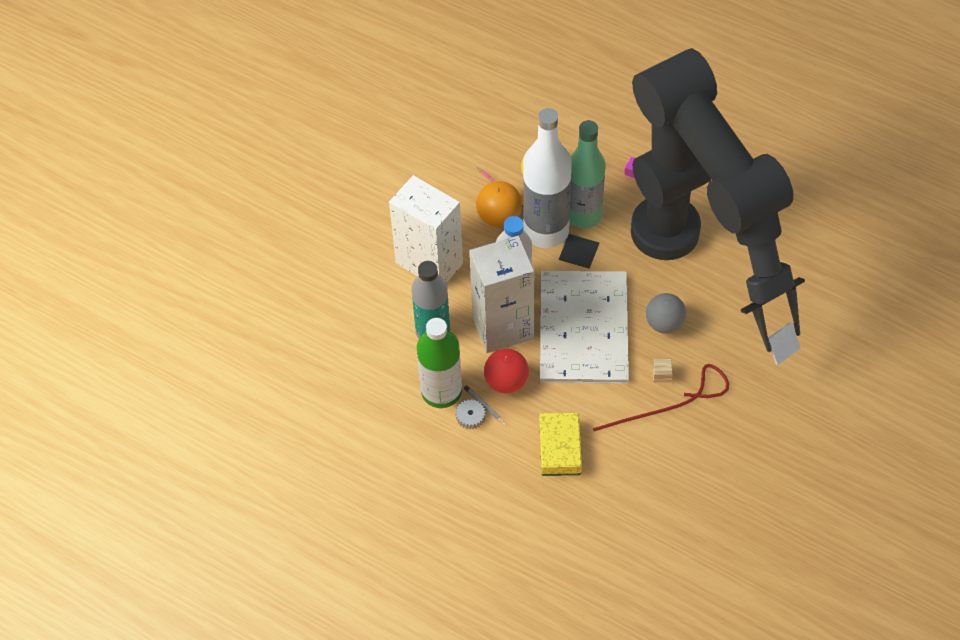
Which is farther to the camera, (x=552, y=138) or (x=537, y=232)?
(x=537, y=232)

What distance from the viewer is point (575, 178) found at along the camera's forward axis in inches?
110.90

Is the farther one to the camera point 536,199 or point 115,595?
point 536,199

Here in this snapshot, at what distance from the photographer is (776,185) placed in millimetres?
2559

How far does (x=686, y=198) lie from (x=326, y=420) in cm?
66.8

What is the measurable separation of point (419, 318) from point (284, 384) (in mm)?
239

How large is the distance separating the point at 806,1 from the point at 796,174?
39.0cm

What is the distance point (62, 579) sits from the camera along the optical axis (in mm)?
2611

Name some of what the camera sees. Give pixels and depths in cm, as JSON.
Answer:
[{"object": "bottle", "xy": [439, 365], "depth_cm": 263.7}, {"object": "sponge", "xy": [560, 444], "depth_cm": 267.6}]

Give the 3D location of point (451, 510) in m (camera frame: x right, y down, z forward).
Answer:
(-0.043, 0.287, 2.656)

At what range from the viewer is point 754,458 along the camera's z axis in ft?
8.831

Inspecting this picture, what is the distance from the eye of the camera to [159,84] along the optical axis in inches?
122.27

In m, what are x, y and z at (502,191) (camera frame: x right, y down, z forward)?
(0.037, -0.210, 2.880)

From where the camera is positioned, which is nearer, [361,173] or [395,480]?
[395,480]

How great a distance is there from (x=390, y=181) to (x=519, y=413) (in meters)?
0.498

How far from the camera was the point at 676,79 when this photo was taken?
8.452ft

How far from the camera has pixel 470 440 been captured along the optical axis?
107.03 inches

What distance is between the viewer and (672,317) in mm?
2764
